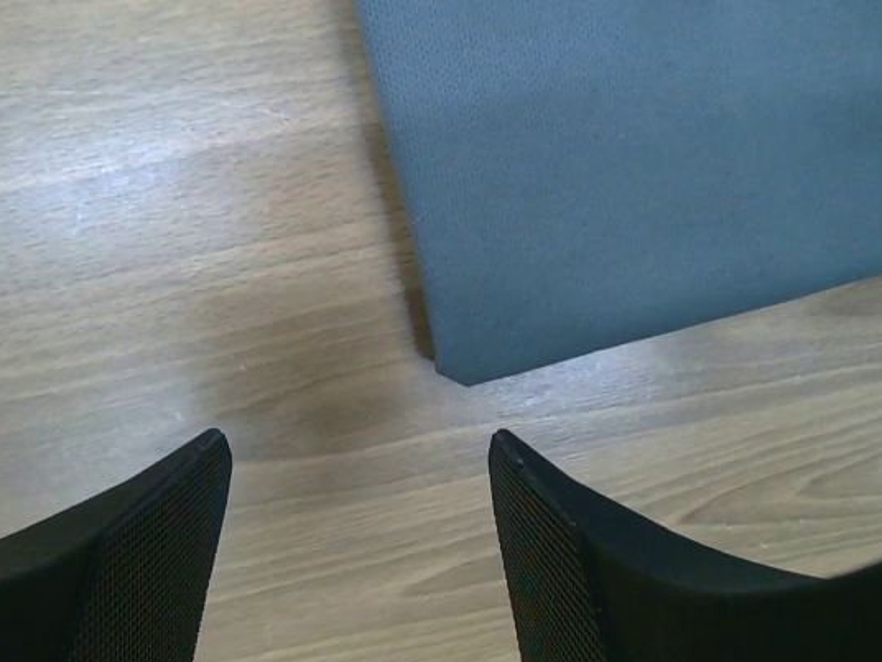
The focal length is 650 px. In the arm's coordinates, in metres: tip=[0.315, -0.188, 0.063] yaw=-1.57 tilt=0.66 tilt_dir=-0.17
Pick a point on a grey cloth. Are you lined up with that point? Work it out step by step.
Grey cloth: at (644, 149)
Spot straight below the gripper: (341, 391)
Gap right in the image ≈ 0.087 m
Gap up in the image ≈ 0.070 m
Image right, in the arm's axes = (cos(yaw), sin(yaw)) = (cos(-1.57), sin(-1.57)) = (0.001, -1.000)
Image up, in the arm's axes = (-sin(yaw), cos(yaw)) = (1.000, 0.001)
Move = gap right × image right + gap up × image up = 0.087 × (0.001, -1.000) + 0.070 × (1.000, 0.001) = (0.070, -0.087) m
Target = tip + move = (0.315, -0.188) + (0.070, -0.087) = (0.385, -0.275) m
Distance to move = √(0.070² + (-0.087)²) = 0.112 m
Lined up (within 0.02 m)? 0.112 ≥ 0.02, so no
